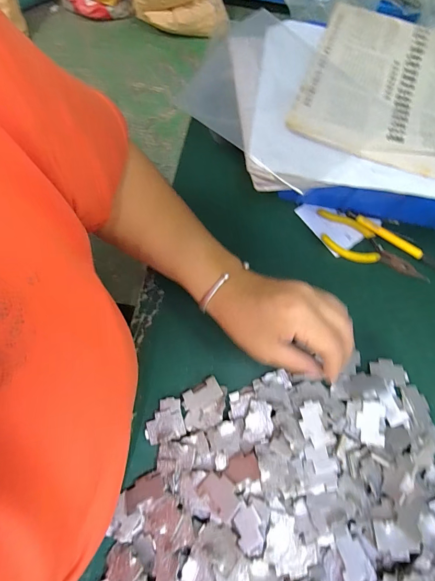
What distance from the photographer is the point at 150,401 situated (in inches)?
12.94

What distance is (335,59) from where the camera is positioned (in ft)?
1.069

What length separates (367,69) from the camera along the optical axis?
32.2 cm

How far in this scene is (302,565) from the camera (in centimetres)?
27.2

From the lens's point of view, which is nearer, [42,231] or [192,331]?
[42,231]

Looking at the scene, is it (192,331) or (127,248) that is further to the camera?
(192,331)

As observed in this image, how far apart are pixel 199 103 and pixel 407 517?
443 millimetres

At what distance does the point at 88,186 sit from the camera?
0.661 ft

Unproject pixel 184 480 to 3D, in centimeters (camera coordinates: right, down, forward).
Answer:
(-2.6, 16.3, 29.9)

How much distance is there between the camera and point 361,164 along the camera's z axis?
0.962 feet

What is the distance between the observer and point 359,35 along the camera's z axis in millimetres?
335

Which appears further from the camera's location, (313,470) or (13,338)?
(313,470)

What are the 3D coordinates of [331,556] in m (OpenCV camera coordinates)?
(0.097, 0.219, 0.281)

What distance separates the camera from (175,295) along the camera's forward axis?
0.362m

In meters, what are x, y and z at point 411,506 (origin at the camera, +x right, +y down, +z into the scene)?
(0.164, 0.178, 0.274)

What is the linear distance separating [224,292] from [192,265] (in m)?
0.036

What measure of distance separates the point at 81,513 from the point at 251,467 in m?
0.130

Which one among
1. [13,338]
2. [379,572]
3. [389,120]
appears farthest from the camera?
[389,120]

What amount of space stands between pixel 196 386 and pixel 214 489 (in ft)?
0.285

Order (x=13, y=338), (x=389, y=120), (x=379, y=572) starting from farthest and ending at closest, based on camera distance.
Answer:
(x=389, y=120), (x=379, y=572), (x=13, y=338)

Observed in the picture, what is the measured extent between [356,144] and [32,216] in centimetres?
28.2

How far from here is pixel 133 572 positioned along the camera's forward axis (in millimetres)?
275

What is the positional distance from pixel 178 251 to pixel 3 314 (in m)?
0.147
